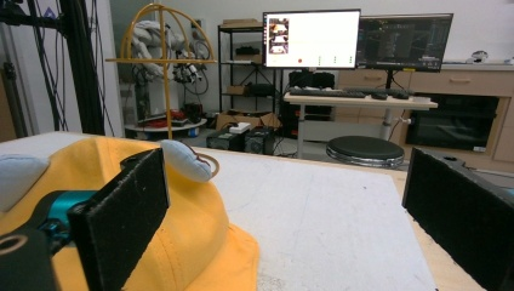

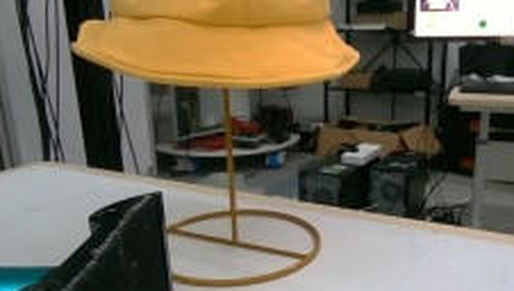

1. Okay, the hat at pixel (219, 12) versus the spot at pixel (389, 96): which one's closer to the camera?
the hat at pixel (219, 12)
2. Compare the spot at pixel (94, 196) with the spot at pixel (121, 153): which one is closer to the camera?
the spot at pixel (94, 196)
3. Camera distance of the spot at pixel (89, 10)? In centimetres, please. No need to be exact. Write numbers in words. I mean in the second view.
one hundred forty-nine centimetres
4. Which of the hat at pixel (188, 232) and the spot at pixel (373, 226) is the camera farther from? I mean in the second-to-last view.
the spot at pixel (373, 226)
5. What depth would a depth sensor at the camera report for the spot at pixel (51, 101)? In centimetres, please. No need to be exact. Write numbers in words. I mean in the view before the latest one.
one hundred twenty centimetres
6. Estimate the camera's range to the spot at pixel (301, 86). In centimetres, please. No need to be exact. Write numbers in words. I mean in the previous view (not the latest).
one hundred eighty-seven centimetres
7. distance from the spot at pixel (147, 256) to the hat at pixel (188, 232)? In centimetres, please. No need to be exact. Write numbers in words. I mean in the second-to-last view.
three centimetres
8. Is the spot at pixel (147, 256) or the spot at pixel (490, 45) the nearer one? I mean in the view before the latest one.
the spot at pixel (147, 256)
